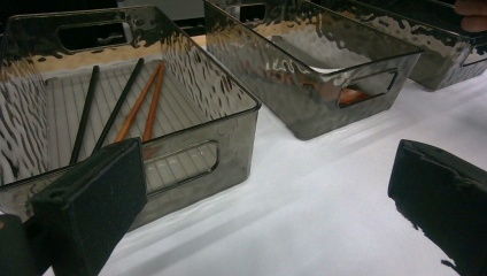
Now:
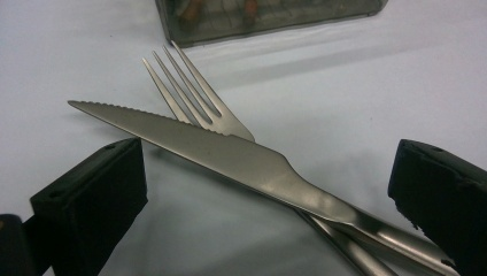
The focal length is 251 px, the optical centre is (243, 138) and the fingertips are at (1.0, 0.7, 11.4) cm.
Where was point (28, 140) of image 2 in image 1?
out of view
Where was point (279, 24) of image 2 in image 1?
[160, 213]
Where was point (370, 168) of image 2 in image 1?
out of view
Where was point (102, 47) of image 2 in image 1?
out of view
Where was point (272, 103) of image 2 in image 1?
out of view
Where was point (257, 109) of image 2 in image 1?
out of view
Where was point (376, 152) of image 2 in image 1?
out of view
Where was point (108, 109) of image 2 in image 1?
out of view
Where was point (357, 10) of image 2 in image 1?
[227, 183]
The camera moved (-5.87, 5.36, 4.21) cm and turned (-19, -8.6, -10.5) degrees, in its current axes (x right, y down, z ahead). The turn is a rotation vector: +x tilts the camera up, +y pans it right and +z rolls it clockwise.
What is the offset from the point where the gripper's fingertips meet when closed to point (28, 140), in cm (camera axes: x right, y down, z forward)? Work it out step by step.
Match in image 1: out of view, so can't triangulate
Depth ≈ 11.9 cm
Right of the camera ≈ -10.4 cm
Down from the camera ≈ 0.1 cm
From the fingertips = (right, down, depth) - fingertips = (-10.4, 0.1, 11.9) - (1.0, 0.7, 11.4) = (-11.4, -0.6, 0.5) cm
Between the fingers? no
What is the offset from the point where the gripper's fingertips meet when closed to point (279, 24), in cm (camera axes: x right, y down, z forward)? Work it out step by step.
Match in image 1: (160, 213)
Lens distortion: small
With the camera's turn undone = (160, 213) rotated by (19, 8.6, 10.5) degrees = (198, 115)
Disparity in y = 115 - 24 = 91 px
Pixels from centre = 115 - 138 = -23 px
Depth = (focal length · move down - pixels from centre · move ahead) / disparity = (251 · 5.36 - (-23) · 4.21) / 91 = (1345.36 - (-96.83)) / 91 = 1442.19 / 91 = 15.8 cm
Right of the camera = (x - centre x) · depth / focal length = (279 - 243) · 15.8 / 251 = 2.3 cm
Down from the camera = (y - centre y) · depth / focal length = (24 - 138) · 15.8 / 251 = -7.2 cm
From the fingertips = (right, down, depth) - fingertips = (2.3, -7.2, 15.8) - (1.0, 0.7, 11.4) = (1.3, -7.9, 4.4) cm
Between the fingers? no
